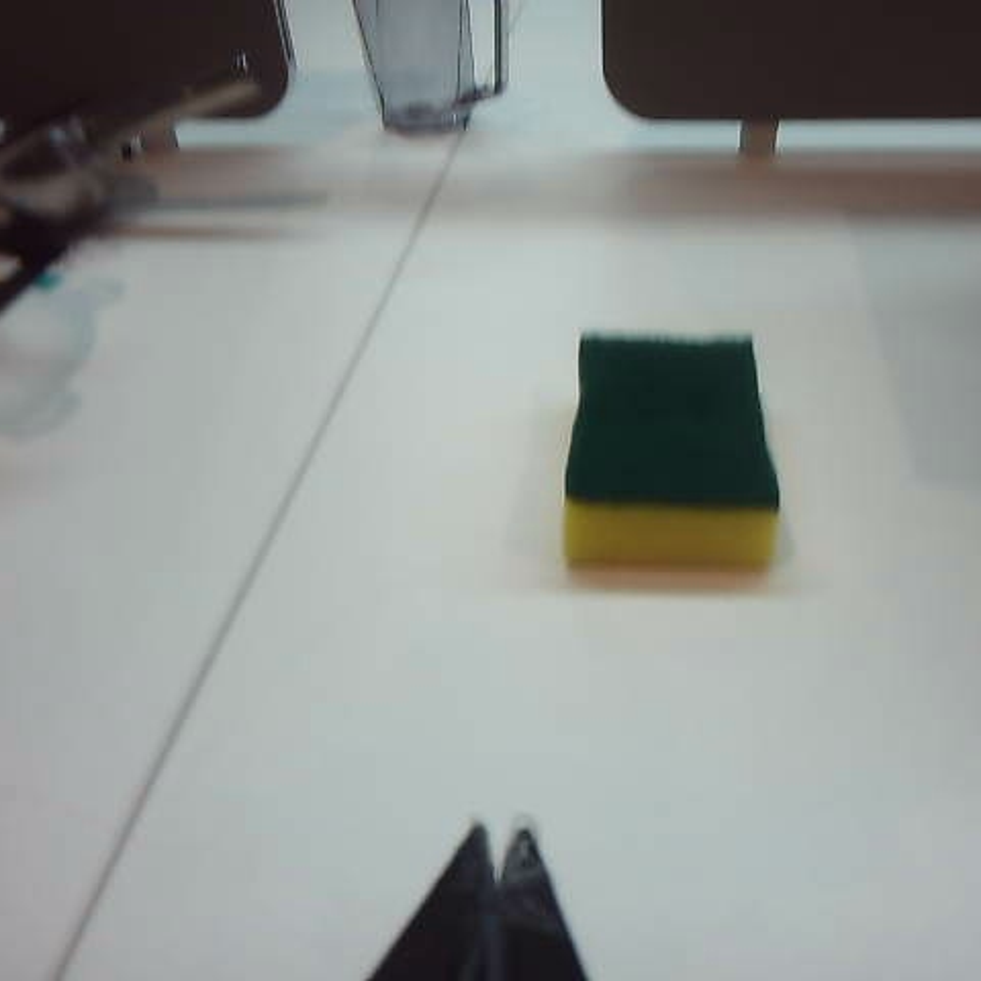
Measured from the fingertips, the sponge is 21.3 cm away.
